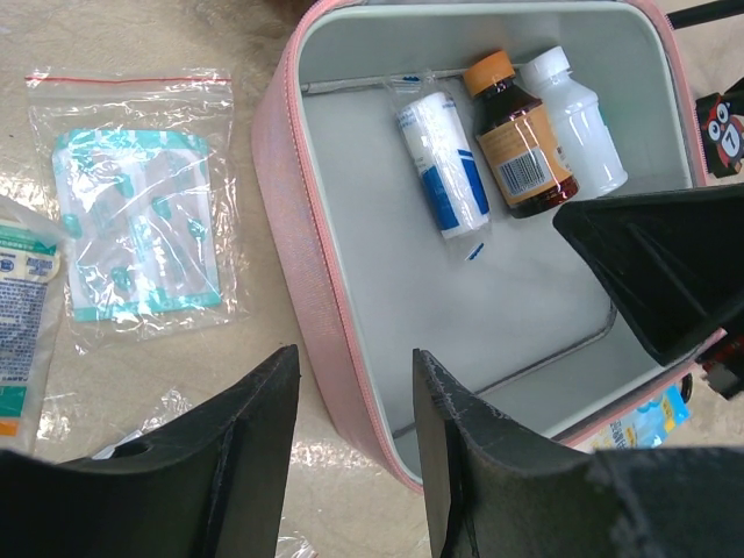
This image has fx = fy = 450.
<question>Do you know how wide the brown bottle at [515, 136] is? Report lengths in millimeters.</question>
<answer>43</answer>
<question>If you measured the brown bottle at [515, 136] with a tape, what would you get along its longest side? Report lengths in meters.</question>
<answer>0.098</answer>
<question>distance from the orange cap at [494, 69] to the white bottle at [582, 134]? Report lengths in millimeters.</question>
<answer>72</answer>
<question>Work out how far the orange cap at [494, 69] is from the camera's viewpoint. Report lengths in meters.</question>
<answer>0.273</answer>
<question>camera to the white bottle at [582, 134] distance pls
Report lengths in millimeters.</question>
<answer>290</answer>
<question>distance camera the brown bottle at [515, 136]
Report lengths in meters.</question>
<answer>0.273</answer>
